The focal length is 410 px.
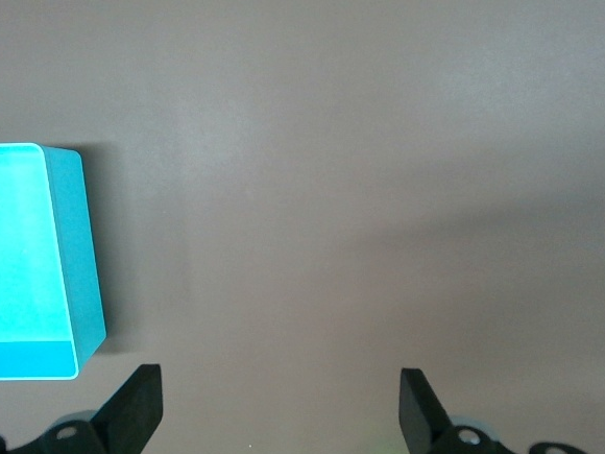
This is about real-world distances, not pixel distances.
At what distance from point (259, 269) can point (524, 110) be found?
45.1 centimetres

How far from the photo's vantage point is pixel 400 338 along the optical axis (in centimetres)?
64.1

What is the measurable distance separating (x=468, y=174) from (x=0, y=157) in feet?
2.269

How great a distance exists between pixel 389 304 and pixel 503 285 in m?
0.179

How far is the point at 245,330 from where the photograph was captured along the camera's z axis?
25.33 inches

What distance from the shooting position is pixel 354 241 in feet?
2.012

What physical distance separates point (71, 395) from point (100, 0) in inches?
24.18

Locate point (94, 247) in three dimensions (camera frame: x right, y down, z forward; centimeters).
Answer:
(-32.1, 3.2, 62.3)

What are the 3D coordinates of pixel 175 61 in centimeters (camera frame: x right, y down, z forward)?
(-17.7, -23.2, 57.1)

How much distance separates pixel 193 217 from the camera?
612mm

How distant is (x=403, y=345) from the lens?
0.643 metres

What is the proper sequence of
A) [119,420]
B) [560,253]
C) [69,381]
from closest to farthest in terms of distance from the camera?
[119,420]
[560,253]
[69,381]

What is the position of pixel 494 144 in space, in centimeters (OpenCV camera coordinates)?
(27.9, -11.9, 58.3)

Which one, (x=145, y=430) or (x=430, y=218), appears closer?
(x=145, y=430)

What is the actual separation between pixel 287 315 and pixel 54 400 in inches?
16.77

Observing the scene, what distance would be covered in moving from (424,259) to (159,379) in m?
0.513

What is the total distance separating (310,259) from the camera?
62.0 cm

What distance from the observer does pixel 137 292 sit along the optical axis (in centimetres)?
63.7

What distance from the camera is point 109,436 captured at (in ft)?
0.373

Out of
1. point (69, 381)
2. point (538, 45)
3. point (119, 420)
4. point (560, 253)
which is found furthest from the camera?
point (69, 381)

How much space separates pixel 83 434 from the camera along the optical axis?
0.348ft

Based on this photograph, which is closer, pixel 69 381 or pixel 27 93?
pixel 27 93

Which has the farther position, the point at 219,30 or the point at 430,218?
the point at 430,218
